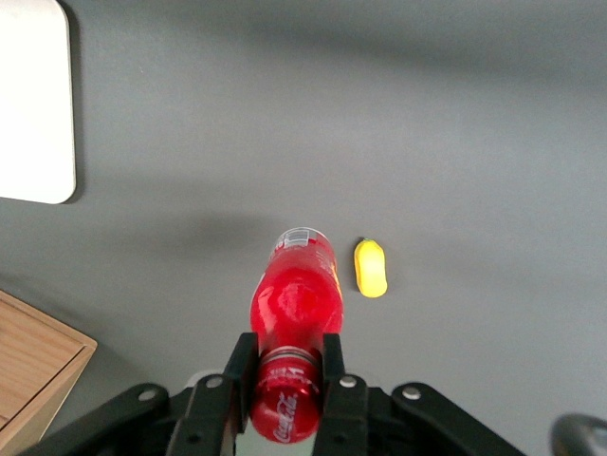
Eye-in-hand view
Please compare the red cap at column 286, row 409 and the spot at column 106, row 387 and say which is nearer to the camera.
the red cap at column 286, row 409

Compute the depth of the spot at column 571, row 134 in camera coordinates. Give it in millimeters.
The spot at column 571, row 134 sits about 499 millimeters away.

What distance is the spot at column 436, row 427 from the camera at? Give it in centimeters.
Depth: 9 centimeters.

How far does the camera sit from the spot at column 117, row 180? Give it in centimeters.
The spot at column 117, row 180 sits about 51 centimeters away.

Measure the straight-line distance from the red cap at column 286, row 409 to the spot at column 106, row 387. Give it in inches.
~25 inches

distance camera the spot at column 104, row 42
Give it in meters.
It's roughly 0.45 meters from the lens.

